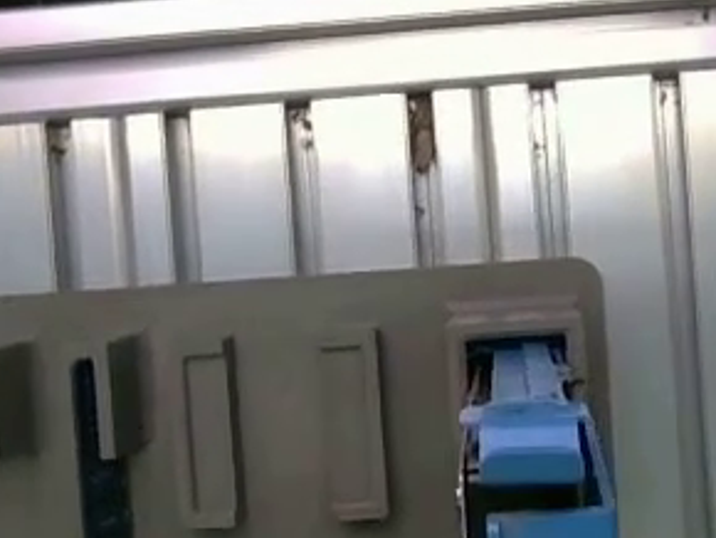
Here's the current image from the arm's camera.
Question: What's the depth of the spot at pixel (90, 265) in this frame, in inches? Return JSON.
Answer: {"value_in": 13.3}

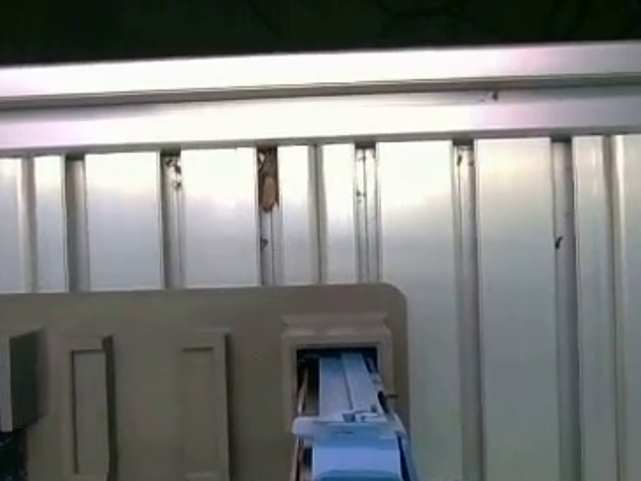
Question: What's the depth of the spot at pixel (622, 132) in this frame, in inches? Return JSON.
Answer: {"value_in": 11.2}

